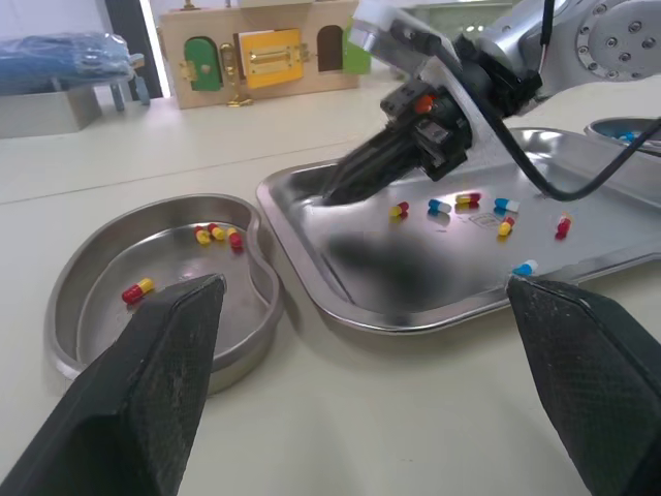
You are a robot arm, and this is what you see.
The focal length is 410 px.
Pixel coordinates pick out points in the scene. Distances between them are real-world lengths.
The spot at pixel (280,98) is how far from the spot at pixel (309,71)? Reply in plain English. approx 2.4 inches
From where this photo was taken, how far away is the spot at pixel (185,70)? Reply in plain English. I'd say 22.8 inches.
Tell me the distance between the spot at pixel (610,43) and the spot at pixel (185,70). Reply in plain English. That's roughly 20.9 inches.
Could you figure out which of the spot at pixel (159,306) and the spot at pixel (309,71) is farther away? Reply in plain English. Looks like the spot at pixel (309,71).
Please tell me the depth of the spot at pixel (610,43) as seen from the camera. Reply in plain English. It's about 8.8 inches away.
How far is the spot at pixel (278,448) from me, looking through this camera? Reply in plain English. Its depth is about 6.0 inches.
